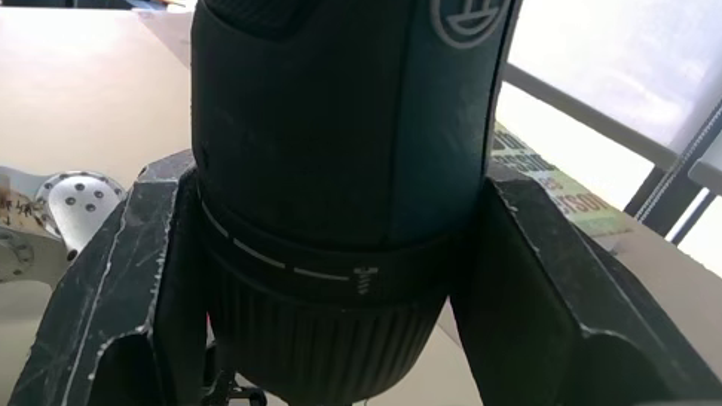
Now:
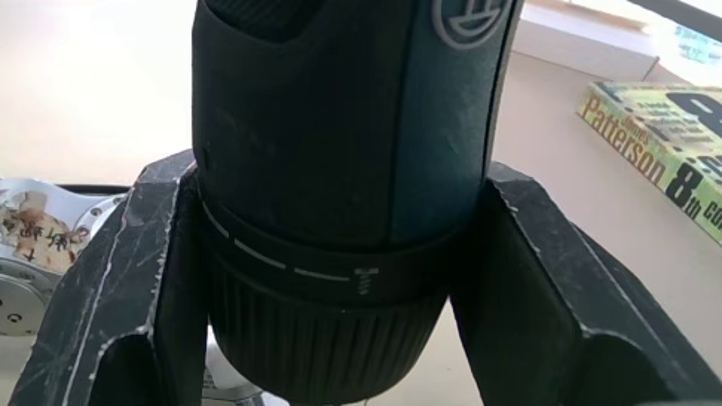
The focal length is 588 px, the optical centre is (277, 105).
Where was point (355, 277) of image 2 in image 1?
on the gripper
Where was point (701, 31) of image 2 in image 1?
hidden
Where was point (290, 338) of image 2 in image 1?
on the gripper
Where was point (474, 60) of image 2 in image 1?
on the gripper
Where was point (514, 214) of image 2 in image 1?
on the gripper
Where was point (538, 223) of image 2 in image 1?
on the gripper
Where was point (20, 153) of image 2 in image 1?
out of view
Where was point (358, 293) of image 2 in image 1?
on the gripper
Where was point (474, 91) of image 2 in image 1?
on the gripper
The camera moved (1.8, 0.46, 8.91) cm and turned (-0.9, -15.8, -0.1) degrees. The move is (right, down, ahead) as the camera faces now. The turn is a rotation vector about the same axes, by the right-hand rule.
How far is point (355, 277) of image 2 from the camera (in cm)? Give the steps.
In image 1: it moves with the camera, so can't triangulate
Estimated depth ~ 6.9 cm
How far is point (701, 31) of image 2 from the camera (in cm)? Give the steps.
In image 1: hidden, so can't triangulate
Estimated depth ~ 80.9 cm
